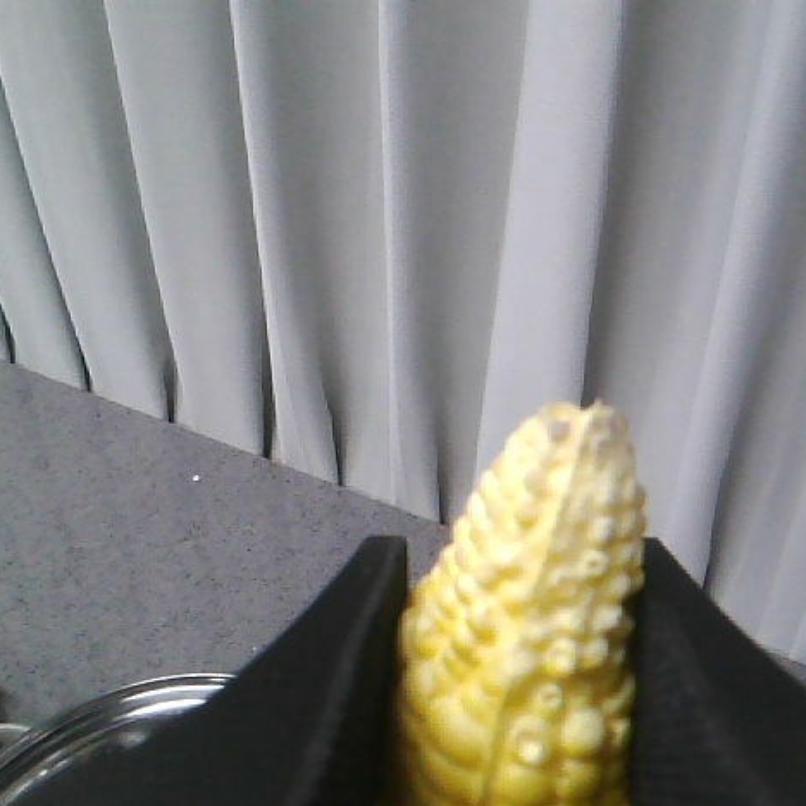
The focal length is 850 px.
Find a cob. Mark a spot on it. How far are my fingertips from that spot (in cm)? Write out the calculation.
Where the fingertips would meet: at (518, 599), depth ≈ 12.0 cm
Cob: at (517, 679), depth ≈ 8.4 cm
Ahead = object depth − fingertip depth = 8.4 − 12.0 = -3.6 cm
Right of the fingertips ≈ 0.0 cm
Down from the fingertips ≈ -0.1 cm
Straight-line distance = √(ahead² + right² + down²) = √((-3.6)² + 0.0² + (-0.1)²) = 3.6 cm
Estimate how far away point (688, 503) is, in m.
0.62
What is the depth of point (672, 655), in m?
0.08
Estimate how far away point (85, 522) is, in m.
0.80
